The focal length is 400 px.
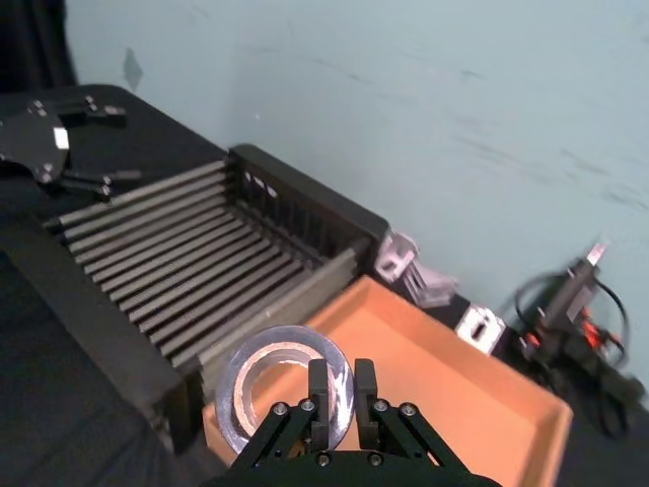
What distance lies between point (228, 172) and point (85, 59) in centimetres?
64.2

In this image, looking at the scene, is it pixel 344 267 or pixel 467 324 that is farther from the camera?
pixel 467 324

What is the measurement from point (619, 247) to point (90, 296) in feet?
1.375

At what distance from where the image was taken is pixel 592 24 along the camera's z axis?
0.963 ft

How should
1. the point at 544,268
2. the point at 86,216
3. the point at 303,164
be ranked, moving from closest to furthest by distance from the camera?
the point at 86,216 < the point at 544,268 < the point at 303,164

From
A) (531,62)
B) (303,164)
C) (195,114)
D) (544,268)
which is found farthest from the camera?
(195,114)

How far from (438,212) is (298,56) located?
0.830 ft

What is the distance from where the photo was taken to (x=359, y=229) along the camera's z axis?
1.237 ft

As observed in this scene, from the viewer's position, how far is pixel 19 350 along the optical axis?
325 millimetres

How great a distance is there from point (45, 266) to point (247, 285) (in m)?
0.173

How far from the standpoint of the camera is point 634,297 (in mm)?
349

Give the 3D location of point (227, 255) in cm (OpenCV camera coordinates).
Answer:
(-10.7, 0.6, 43.1)

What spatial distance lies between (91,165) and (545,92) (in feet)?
1.841

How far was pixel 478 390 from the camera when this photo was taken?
35.6 centimetres

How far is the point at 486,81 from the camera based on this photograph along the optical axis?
357mm

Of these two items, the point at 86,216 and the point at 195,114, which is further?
the point at 195,114

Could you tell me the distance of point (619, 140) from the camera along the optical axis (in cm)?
31.1

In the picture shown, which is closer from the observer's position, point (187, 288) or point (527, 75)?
point (527, 75)

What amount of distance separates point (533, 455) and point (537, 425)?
0.034m

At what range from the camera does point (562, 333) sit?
345 millimetres

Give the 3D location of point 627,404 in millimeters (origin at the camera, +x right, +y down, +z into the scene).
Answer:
(258, 133, 340)

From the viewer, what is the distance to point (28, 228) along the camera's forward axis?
311 millimetres

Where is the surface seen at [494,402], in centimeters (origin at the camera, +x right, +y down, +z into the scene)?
(14.7, 13.4, 34.9)
